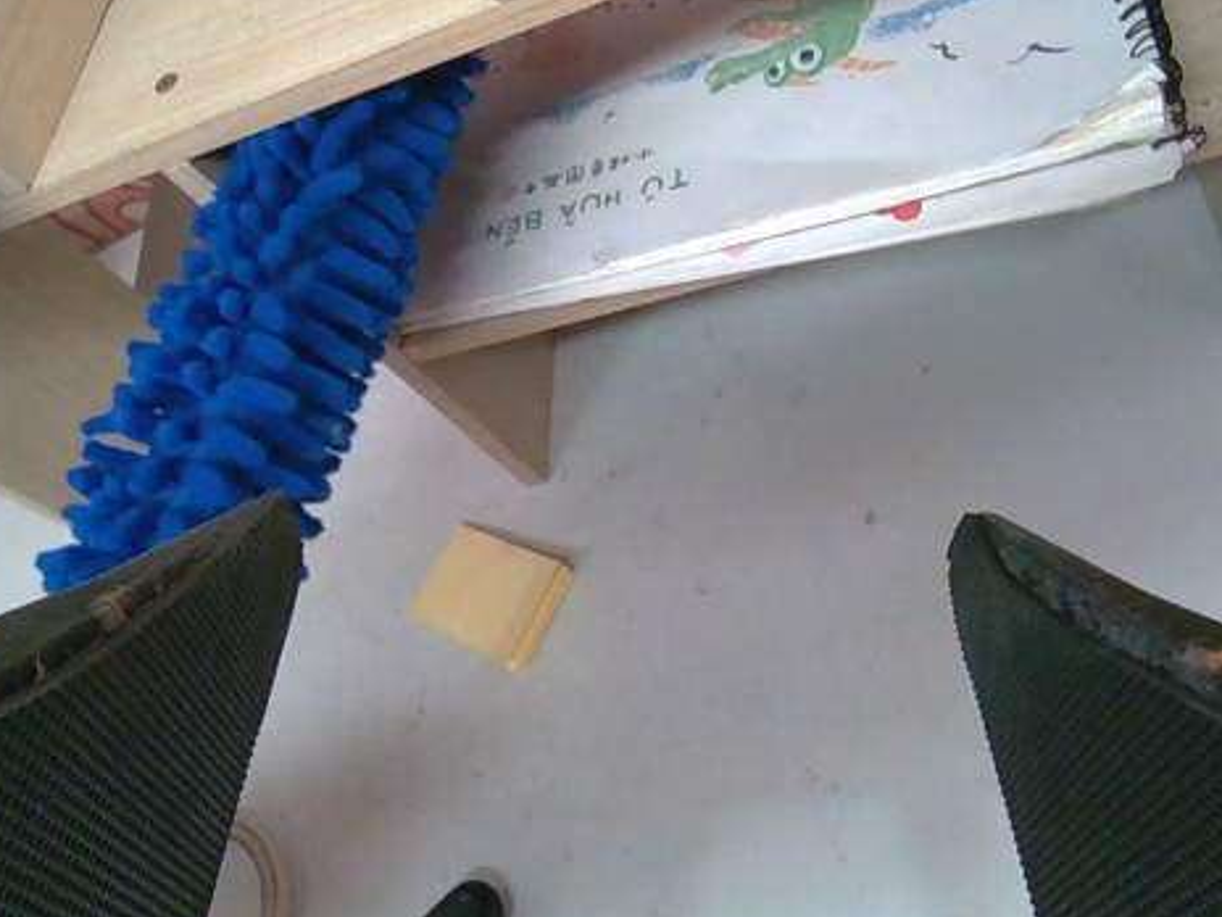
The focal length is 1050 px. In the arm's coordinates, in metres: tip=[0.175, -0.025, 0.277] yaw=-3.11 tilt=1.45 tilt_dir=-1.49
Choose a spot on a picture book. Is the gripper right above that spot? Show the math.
Picture book: at (849, 109)
Spot straight below the gripper: (948, 845)
Gap right in the picture ≈ 0.023 m (as if seen from straight overhead; perspective puts the point's pixel left of the landing spot)
Gap up in the picture ≈ 0.209 m
Picture right, in the arm's axes = (cos(yaw), sin(yaw)) = (cos(-3.11), sin(-3.11)) = (-1.000, -0.032)
Picture up, in the arm's axes = (-sin(yaw), cos(yaw)) = (0.032, -1.000)
Move = gap right × picture right + gap up × picture up = 0.023 × (-1.000, -0.032) + 0.209 × (0.032, -1.000) = (-0.016, -0.210) m
New position = tip + move = (0.175, -0.025) + (-0.016, -0.210) = (0.159, -0.235) m
Distance to move = √((-0.016)² + (-0.210)²) = 0.211 m
Lined up (within 0.02 m)? 0.211 ≥ 0.02, so no
